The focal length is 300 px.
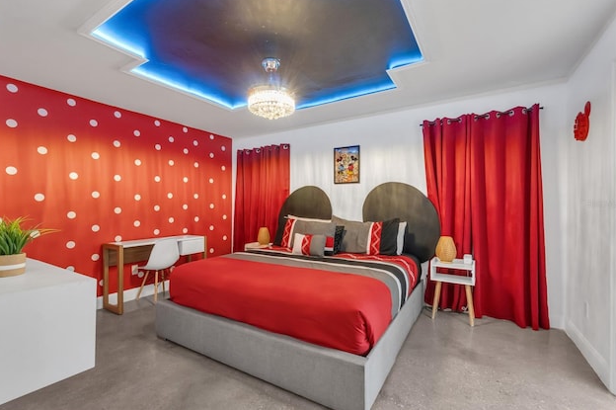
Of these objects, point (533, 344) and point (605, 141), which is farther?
point (533, 344)

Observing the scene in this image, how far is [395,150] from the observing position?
368 centimetres

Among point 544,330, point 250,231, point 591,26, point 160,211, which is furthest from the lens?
point 250,231

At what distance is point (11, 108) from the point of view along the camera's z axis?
269 centimetres

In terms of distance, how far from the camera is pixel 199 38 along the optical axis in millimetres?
2185

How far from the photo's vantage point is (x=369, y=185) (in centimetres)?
385

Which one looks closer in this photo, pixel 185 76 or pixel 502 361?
pixel 502 361

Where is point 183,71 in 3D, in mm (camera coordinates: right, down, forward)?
(-1169, -1247, 2751)

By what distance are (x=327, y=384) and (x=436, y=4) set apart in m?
2.32

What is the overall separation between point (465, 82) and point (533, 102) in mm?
756

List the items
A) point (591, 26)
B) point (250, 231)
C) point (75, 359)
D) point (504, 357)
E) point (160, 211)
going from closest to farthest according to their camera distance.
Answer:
point (75, 359)
point (591, 26)
point (504, 357)
point (160, 211)
point (250, 231)

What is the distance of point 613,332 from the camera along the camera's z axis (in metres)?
1.86

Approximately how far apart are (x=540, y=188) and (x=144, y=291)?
4.58 metres

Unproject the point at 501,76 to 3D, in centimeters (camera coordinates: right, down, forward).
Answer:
(176, -117, 270)

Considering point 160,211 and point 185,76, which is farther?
point 160,211

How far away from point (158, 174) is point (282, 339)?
2952 mm

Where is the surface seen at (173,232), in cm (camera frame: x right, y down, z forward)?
(-186, 38, 407)

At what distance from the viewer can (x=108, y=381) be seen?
198 centimetres

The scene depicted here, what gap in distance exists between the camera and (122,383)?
196cm

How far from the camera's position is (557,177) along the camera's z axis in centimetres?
285

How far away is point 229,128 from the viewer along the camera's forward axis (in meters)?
4.38

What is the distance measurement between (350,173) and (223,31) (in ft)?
7.77

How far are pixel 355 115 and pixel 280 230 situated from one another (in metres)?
1.81
